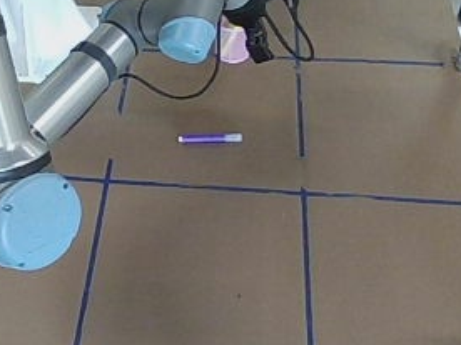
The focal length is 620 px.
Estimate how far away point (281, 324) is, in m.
1.077
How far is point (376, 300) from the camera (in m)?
1.102
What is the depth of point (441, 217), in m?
1.211
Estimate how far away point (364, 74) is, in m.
1.447
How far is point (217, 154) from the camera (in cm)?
130.1
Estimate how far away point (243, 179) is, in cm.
126.0
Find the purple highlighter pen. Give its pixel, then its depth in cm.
(221, 139), 131.8 cm
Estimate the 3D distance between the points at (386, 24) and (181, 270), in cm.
86.9
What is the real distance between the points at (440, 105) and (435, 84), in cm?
6.7
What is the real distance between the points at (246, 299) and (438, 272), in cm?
36.0
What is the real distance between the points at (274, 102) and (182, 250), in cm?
43.8
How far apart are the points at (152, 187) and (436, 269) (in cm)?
56.4
